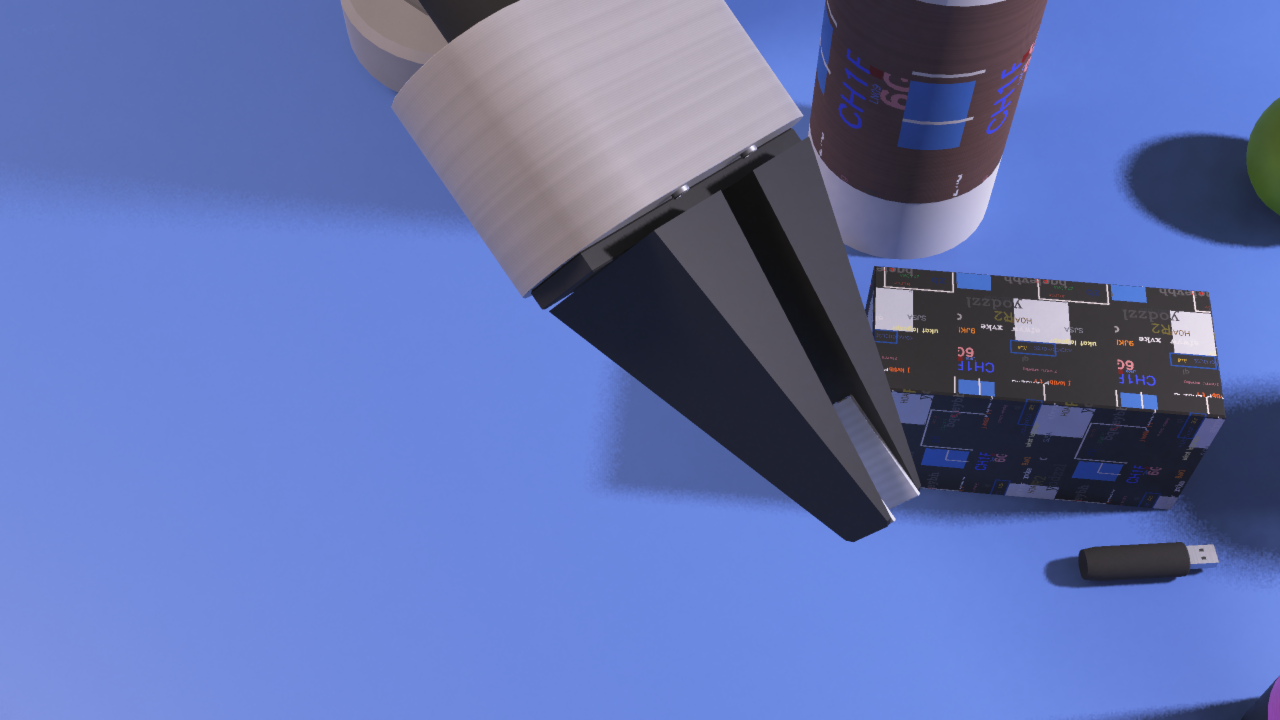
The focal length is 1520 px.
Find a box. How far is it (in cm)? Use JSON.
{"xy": [1049, 384], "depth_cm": 57.1}
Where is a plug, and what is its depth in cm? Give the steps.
Position in the image: (1144, 561)
Edges: (1079, 564), (1217, 557)
Span in pixels = √((1217 - 1079)² + (564 - 557)²) = 138 px
Actual span ≈ 5.6 cm
Depth = focal length × actual span / span in pixels = 1520 × 5.6 / 138 = 61.7 cm
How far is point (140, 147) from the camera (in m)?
0.74
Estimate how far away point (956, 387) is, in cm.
57.1
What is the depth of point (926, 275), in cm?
60.0
